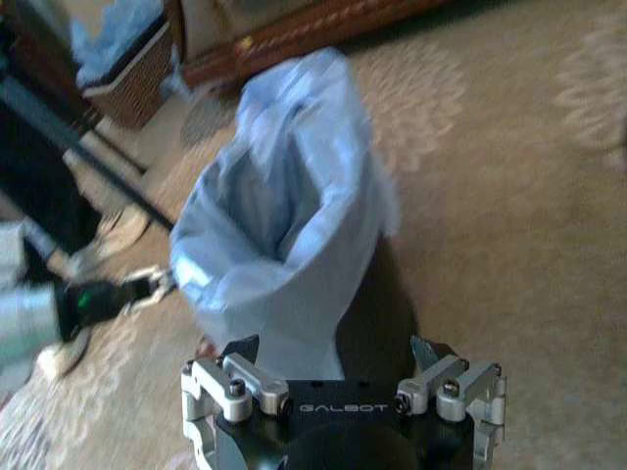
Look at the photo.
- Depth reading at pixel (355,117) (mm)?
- Approximately 313mm.
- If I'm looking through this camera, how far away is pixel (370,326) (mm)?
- I'd estimate 340mm.
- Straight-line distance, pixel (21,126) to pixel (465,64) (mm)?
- Around 1074mm.
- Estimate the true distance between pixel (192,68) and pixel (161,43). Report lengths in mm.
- approx 579mm
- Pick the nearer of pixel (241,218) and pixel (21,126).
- Pixel (241,218), I think.
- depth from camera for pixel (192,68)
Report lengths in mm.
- Estimated at 1040mm.
